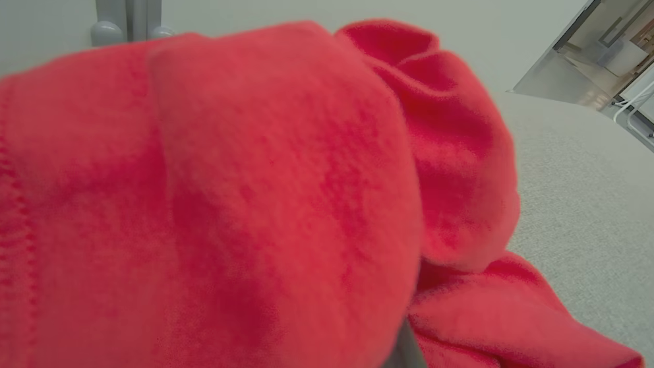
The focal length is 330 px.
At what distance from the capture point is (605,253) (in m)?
0.25

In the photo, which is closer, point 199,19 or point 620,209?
point 620,209

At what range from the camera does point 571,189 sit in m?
0.31

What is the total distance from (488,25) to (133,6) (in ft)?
2.32

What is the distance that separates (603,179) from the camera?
1.184 ft

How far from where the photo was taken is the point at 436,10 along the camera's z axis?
65.4 centimetres

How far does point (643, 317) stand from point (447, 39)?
0.66 m

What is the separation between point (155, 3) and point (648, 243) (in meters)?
0.65

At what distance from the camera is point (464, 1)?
66.4 centimetres

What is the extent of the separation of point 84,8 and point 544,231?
579 millimetres

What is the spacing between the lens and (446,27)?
69.7cm

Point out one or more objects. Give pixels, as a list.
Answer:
- red clothing [207,230]

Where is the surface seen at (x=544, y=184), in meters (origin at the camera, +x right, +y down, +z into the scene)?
(0.199, 0.000, 0.290)

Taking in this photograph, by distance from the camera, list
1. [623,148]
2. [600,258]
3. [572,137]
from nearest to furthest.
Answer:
1. [600,258]
2. [572,137]
3. [623,148]

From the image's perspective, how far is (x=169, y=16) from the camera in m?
0.48

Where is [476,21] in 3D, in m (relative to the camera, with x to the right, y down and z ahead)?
(0.329, -0.357, 0.719)

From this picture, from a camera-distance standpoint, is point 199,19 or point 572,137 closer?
point 572,137

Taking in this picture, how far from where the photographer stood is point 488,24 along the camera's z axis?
0.74 m
